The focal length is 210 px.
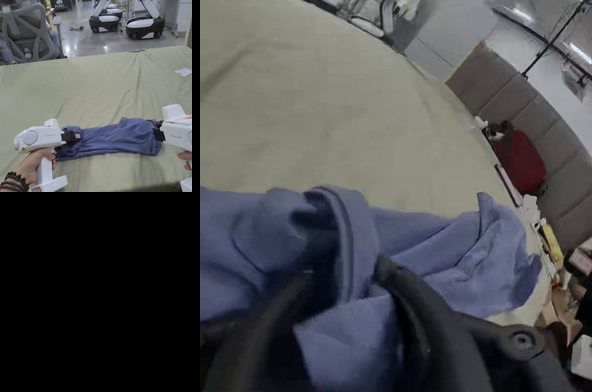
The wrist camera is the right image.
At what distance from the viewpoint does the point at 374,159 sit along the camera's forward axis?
215mm

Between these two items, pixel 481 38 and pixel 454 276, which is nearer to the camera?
pixel 454 276

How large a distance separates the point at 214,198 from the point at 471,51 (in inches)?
53.55

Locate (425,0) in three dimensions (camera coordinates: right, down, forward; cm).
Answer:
(66.9, -299.5, 235.4)

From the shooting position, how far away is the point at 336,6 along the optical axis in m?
2.277

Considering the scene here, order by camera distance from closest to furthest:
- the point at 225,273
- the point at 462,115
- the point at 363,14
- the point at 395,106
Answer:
1. the point at 225,273
2. the point at 395,106
3. the point at 462,115
4. the point at 363,14

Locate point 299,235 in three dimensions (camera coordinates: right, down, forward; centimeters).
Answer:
(-4.3, 1.9, 8.8)

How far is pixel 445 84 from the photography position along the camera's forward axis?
1.096 m

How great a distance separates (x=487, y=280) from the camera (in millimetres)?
165

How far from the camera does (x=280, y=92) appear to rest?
0.551 ft

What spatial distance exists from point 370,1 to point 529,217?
11.566 ft

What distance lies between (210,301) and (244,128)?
0.398 ft

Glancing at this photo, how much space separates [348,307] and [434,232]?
105mm

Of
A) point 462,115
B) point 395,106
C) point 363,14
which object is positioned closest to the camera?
point 395,106

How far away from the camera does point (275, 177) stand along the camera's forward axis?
12.3 centimetres

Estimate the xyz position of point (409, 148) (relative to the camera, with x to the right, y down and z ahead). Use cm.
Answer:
(2.0, -6.6, 28.8)

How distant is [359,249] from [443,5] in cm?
335.6

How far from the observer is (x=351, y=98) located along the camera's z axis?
0.256 meters

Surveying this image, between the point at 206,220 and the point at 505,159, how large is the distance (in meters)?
0.900

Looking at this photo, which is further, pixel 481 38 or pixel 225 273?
pixel 481 38

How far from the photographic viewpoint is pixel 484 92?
97.1cm

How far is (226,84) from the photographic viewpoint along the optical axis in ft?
0.404

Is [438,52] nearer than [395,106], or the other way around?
[395,106]
